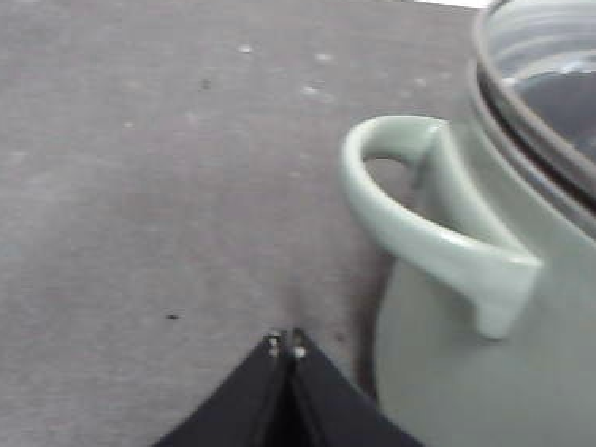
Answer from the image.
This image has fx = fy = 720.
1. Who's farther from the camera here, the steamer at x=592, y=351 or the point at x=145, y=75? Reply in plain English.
It would be the point at x=145, y=75.
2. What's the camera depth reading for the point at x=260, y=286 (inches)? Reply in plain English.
13.3in from the camera.
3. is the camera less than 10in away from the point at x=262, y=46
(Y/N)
N
